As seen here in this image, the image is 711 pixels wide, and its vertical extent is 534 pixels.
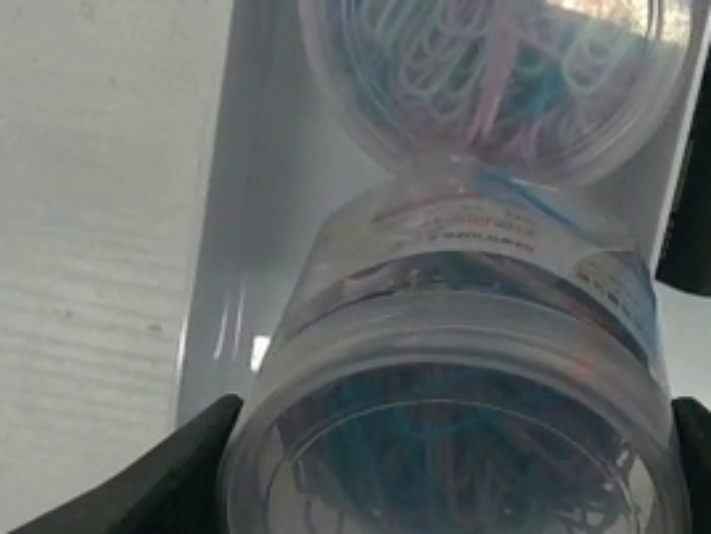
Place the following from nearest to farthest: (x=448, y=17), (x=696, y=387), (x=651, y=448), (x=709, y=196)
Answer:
(x=651, y=448), (x=448, y=17), (x=709, y=196), (x=696, y=387)

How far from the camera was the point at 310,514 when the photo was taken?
0.410ft

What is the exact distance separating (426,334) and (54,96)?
0.423ft

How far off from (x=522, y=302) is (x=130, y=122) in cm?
12.1

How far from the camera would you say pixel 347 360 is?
0.376ft

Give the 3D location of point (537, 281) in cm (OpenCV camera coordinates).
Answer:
(2.2, 0.2, 12.0)

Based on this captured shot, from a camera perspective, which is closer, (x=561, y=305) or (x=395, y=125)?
(x=561, y=305)

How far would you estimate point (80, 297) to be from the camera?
0.225 metres

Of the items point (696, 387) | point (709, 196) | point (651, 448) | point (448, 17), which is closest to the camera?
point (651, 448)

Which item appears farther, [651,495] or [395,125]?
[395,125]

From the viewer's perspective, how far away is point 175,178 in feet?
0.712

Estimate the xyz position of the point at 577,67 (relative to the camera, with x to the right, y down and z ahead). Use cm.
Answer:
(3.4, -3.1, 15.7)

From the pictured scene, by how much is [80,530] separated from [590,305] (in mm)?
61

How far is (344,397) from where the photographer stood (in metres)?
0.119

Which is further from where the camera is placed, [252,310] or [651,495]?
[252,310]

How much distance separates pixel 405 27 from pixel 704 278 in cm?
7.5

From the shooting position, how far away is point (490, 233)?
0.126 m

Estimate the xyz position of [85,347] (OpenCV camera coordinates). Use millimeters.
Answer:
(-56, 17, 228)

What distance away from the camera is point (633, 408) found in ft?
0.373

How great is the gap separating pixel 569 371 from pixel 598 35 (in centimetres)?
6.6

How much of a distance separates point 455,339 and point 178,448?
3.6cm

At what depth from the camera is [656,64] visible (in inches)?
6.16

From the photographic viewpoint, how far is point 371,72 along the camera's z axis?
0.539 feet
